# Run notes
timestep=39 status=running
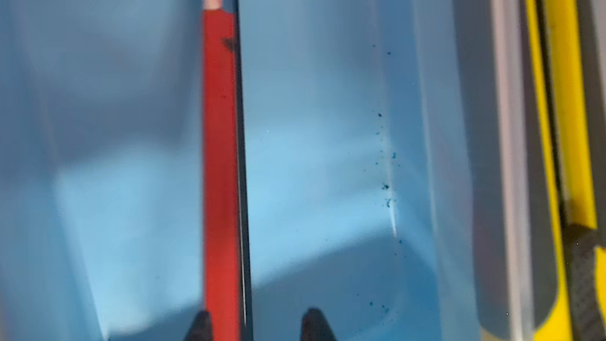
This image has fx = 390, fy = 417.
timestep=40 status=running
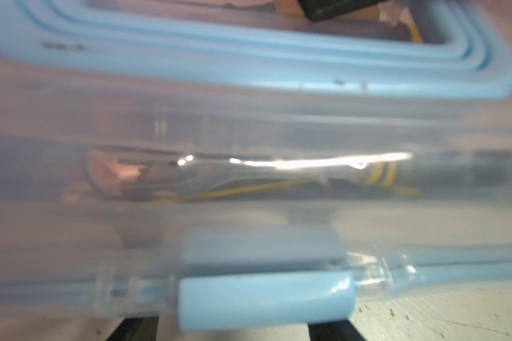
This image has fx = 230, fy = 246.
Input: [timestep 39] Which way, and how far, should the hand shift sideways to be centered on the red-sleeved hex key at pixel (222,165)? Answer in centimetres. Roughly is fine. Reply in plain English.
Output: Roughly 1 centimetre left for the red-sleeved hex key at pixel (222,165).
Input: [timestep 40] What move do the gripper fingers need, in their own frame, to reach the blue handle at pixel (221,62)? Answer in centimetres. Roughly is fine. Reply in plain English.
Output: 0 centimetres left, 8 centimetres up and 1 centimetre forward, relative to the hand.
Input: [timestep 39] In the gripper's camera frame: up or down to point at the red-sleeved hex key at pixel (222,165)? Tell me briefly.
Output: Up, as the camera sees it.
